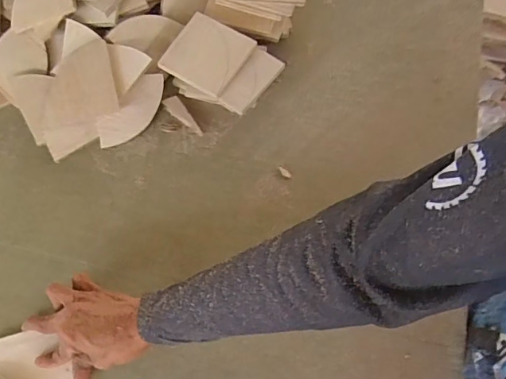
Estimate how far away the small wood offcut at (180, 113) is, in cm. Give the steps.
Opposite edges: (171, 96), (200, 136)
Real size ≈ 7.2 cm
Size in pixels = √((200 - 171)² + (136 - 96)²) = 49 px
Focal length ≈ 460 px
Distance = focal length × real size / size in pixels = 460 × 7.2 / 49 = 67.6 cm
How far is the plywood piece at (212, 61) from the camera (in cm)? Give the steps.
Opposite edges: (226, 26), (186, 86)
Real size ≈ 10.2 cm
Size in pixels = √((226 - 186)² + (86 - 26)²) = 72 px
Distance = focal length × real size / size in pixels = 460 × 10.2 / 72 = 65.2 cm
